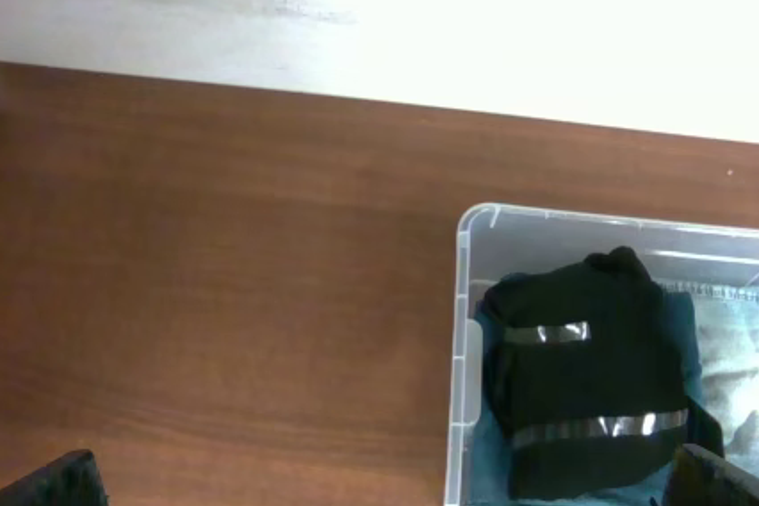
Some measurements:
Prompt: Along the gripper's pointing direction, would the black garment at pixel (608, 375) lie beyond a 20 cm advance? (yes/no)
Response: Yes

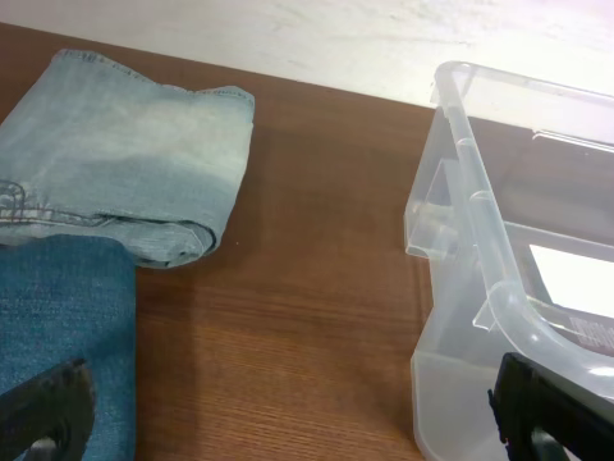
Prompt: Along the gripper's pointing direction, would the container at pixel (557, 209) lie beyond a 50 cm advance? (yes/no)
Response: No

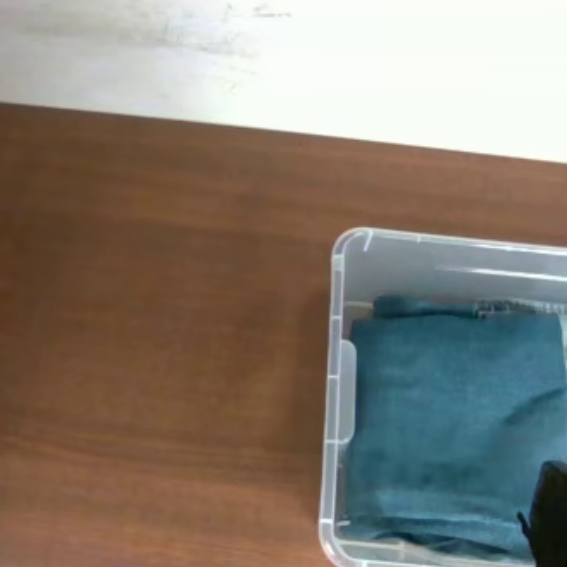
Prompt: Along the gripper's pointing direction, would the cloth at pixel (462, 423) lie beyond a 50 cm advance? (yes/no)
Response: No

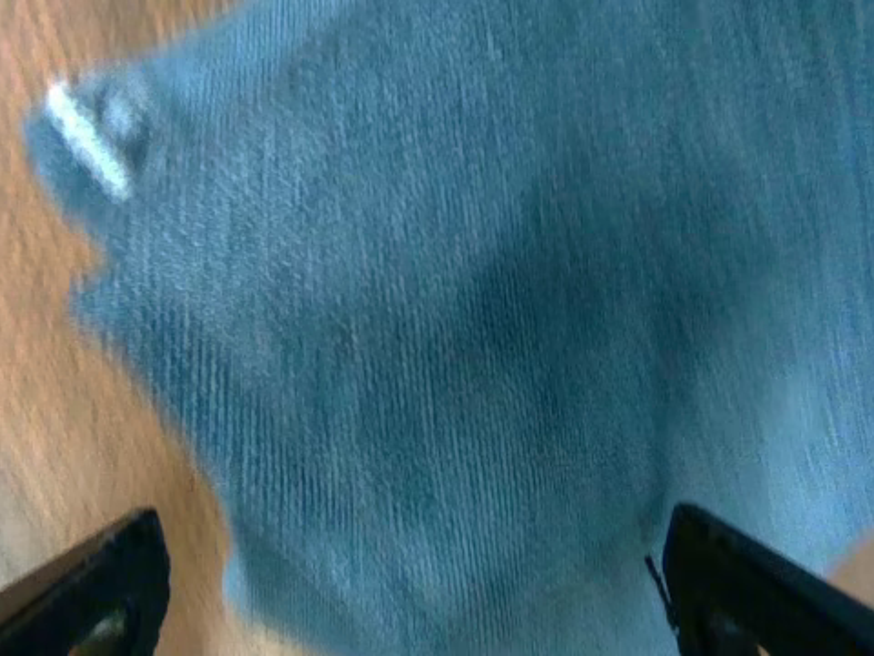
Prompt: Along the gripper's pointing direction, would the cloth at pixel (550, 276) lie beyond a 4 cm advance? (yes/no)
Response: Yes

